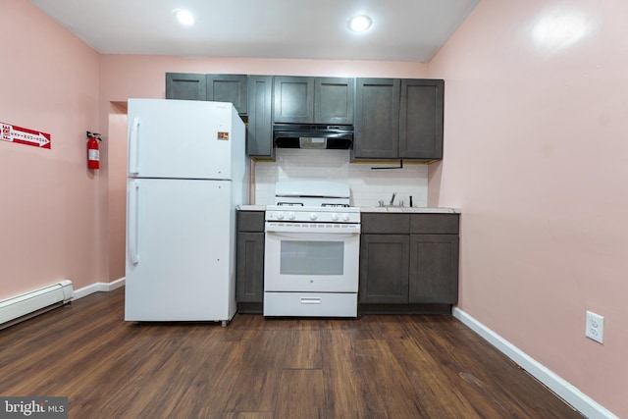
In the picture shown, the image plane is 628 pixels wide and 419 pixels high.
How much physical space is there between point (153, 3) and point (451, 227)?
308 centimetres

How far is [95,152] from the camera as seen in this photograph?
2.62 meters

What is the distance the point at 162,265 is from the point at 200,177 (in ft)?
2.41

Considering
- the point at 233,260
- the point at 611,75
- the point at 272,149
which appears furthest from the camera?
the point at 272,149

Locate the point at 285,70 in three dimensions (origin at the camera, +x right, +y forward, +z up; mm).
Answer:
(-313, 2791, 1508)

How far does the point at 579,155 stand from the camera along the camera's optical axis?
4.04 feet

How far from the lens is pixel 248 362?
1.54m

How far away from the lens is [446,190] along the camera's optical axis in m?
2.50

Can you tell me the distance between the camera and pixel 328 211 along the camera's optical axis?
7.14 ft

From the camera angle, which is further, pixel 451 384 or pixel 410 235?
pixel 410 235

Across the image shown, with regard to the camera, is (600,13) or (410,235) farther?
(410,235)

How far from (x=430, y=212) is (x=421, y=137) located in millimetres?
812

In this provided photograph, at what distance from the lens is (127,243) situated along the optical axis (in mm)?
1923

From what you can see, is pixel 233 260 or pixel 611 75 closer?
pixel 611 75

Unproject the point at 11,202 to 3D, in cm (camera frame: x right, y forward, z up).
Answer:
(-230, 196, 5)

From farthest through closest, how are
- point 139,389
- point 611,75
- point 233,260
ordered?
point 233,260
point 139,389
point 611,75

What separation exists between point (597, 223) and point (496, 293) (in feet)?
2.71

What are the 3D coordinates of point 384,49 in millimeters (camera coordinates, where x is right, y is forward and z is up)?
(713, 2621, 1625)

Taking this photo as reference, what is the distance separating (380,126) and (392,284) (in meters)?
1.51

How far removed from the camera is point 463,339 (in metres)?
1.87

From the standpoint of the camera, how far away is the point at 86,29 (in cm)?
239

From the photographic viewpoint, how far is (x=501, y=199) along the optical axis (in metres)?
1.74

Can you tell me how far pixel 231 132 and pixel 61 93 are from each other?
1.75m
